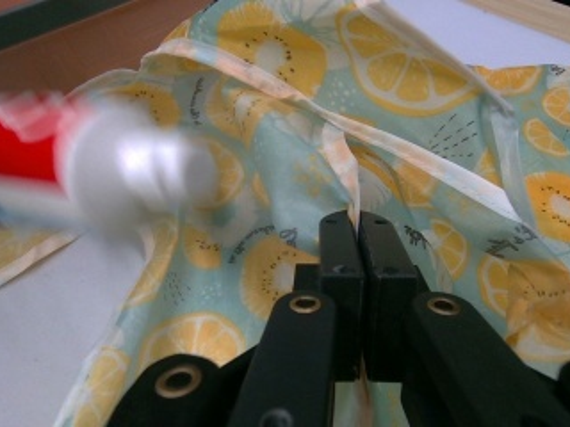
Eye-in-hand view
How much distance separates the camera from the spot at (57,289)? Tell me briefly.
It's roughly 21.4 cm from the lens.

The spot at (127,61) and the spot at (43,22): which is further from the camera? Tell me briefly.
The spot at (127,61), it's more distant.

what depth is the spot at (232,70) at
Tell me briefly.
About 16.4 cm from the camera.

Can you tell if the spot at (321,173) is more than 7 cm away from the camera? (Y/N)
Y

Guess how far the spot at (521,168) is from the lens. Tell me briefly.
21.2 cm.

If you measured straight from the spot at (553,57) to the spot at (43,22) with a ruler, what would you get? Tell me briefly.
Roughly 33.8 cm in a straight line.

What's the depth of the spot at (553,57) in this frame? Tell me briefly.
The depth is 27.6 cm.

